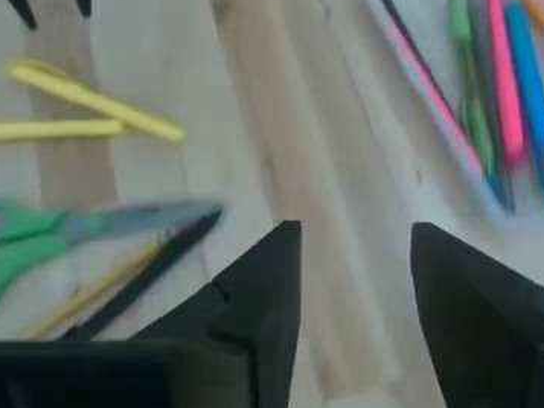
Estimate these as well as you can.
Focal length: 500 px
<question>If air were blown at the green scissors from the photo's middle outward, which way would the green scissors be pushed, left or right?</question>
<answer>left</answer>
<question>Measuring x from the photo's centre, increasing to the right, is the green scissors's horizontal error positive or negative?</question>
<answer>negative</answer>
